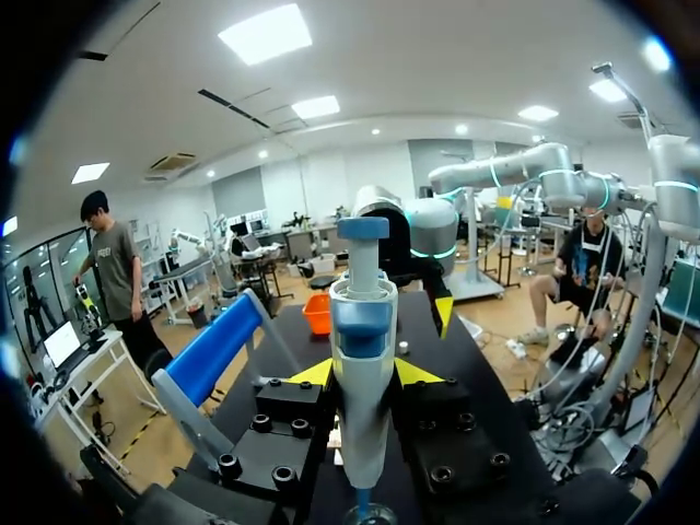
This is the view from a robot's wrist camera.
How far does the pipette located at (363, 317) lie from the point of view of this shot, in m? roughly 0.080 meters
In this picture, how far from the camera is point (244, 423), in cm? roughly 40.1 centimeters
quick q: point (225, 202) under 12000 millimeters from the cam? yes
